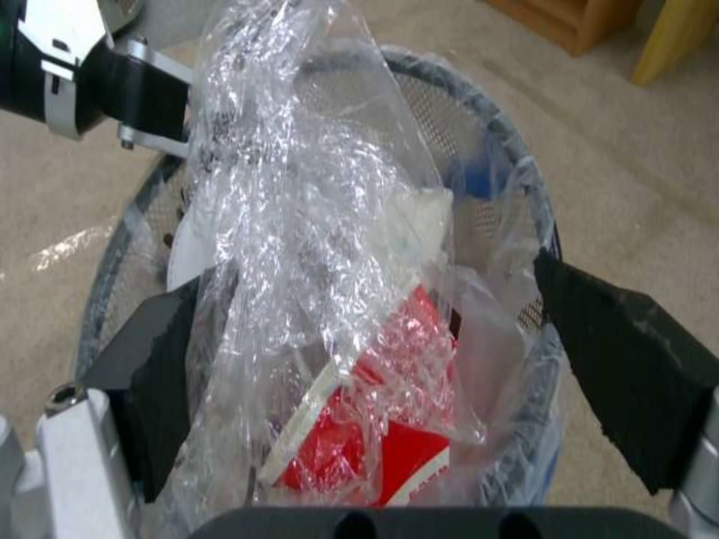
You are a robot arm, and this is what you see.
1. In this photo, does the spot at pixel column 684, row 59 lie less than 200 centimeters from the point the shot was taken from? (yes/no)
Yes.
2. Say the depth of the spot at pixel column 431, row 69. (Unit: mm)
Approx. 222 millimeters.
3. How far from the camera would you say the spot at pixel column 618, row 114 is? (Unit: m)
Approx. 0.892 meters.
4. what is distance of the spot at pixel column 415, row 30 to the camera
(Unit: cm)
Approx. 113.5 centimeters.
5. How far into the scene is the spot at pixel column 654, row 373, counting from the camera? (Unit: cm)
Approx. 8.1 centimeters.
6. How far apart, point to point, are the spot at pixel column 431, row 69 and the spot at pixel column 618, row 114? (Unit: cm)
Approx. 91.9 centimeters.
